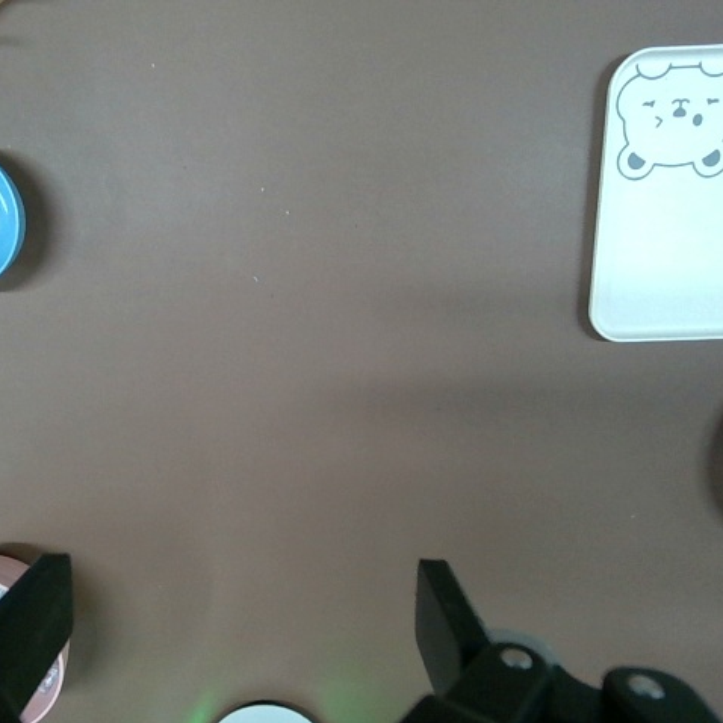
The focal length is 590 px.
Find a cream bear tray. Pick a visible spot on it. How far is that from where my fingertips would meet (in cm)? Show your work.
Where the fingertips would meet: at (246, 591), depth: about 16.4 cm
Cream bear tray: at (679, 200), depth: about 55.3 cm
Forward = object depth - fingertip depth = 55.3 - 16.4 = 38.9 cm
Right of the fingertips: about 38.8 cm
Down from the fingertips: about -22.3 cm
Total distance = sqrt(forward^2 + right^2 + down^2) = sqrt(38.9^2 + 38.8^2 + (-22.3)^2) = 59.3 cm
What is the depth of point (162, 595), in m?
0.662
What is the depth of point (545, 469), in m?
0.620
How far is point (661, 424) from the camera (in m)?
0.607
